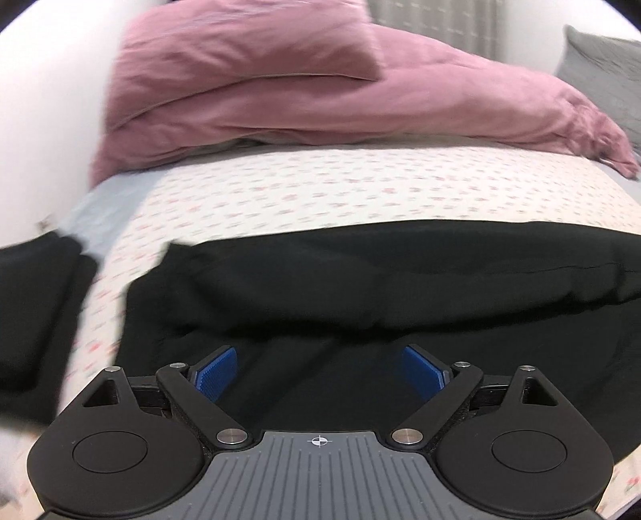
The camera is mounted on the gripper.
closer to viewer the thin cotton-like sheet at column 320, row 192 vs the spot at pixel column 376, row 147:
the thin cotton-like sheet at column 320, row 192
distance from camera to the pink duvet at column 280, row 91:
51.4 centimetres
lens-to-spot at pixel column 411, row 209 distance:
40.8 centimetres
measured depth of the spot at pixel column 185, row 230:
40.5 centimetres
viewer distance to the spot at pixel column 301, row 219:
40.3 centimetres
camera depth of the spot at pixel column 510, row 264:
26.9 centimetres
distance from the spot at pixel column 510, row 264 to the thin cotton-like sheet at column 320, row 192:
29.5 centimetres
